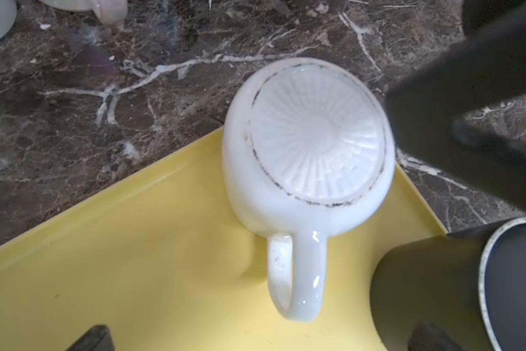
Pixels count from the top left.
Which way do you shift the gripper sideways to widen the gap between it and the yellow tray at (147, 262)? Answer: right
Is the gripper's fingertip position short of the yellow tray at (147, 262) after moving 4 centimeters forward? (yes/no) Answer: yes
